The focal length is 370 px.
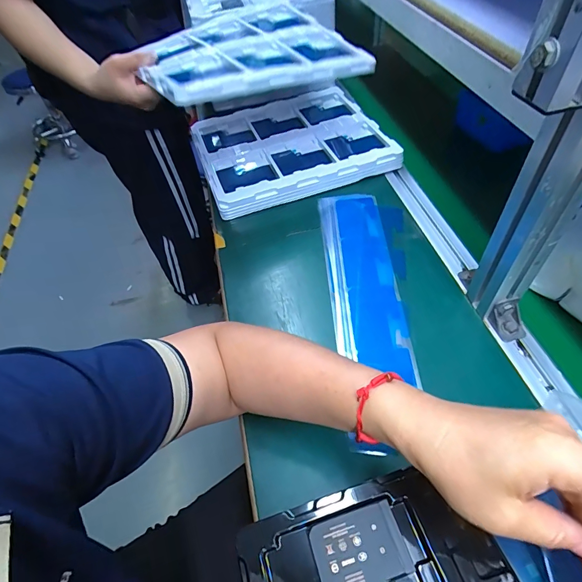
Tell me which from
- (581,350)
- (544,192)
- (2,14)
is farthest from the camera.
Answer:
(2,14)

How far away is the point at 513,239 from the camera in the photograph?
0.356 metres

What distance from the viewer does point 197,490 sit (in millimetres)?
535

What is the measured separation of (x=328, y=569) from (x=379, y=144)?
23.59 inches

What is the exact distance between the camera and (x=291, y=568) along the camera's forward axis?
275mm

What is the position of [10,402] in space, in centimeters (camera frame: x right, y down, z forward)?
(-15.2, 6.1, 20.1)

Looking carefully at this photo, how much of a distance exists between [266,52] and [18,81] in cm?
217.5

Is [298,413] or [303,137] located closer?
[298,413]

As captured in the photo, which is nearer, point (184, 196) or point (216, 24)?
point (216, 24)

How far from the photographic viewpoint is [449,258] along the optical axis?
0.503 m

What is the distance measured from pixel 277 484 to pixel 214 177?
1.562 ft

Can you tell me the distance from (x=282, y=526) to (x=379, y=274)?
31.4 centimetres

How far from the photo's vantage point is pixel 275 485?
1.183 feet

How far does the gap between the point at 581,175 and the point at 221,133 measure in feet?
1.974

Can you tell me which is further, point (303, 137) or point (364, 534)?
point (303, 137)

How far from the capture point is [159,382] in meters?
0.289

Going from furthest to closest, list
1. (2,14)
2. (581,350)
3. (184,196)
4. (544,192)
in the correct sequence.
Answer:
(184,196) > (2,14) > (581,350) > (544,192)

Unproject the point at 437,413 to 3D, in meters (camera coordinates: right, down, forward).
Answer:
(0.091, 0.075, 0.228)

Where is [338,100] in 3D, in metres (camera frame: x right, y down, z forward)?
(0.092, -0.374, 0.726)

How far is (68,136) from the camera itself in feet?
6.985

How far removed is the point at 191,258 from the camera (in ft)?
3.850

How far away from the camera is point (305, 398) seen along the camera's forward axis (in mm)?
296

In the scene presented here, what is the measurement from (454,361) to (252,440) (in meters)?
0.243
